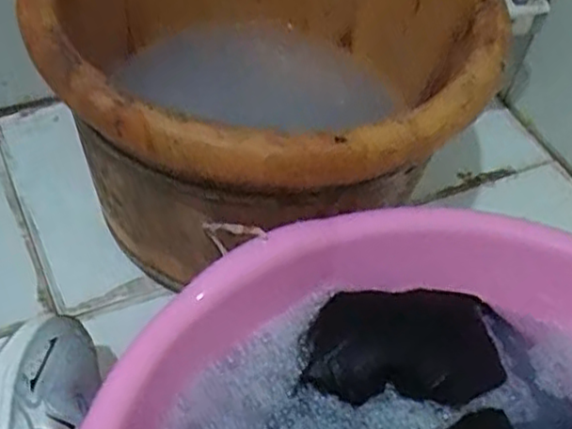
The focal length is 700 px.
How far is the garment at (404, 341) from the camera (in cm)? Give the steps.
Endpoints: (301, 374), (506, 376)
Actual span ≈ 14.6 cm
Apparent span = √((506 − 301)² + (376 − 374)²) = 205 px
Distance from the camera = focal length × actual span ÷ apparent span = 700 × 14.6 ÷ 205 = 49.9 cm
